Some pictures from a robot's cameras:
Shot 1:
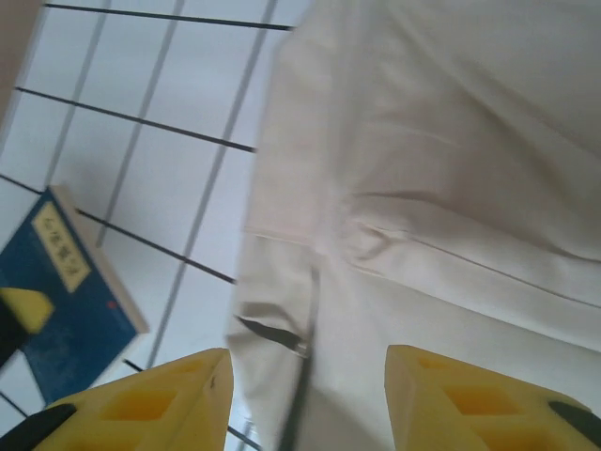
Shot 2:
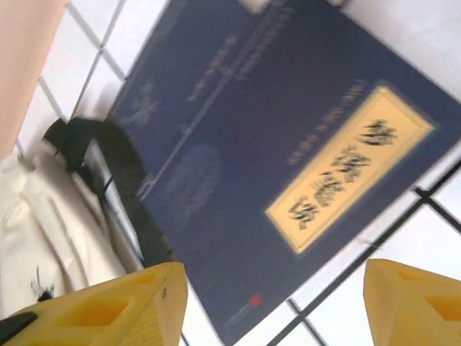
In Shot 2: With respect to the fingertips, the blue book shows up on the right side of the frame.
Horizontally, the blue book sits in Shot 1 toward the left.
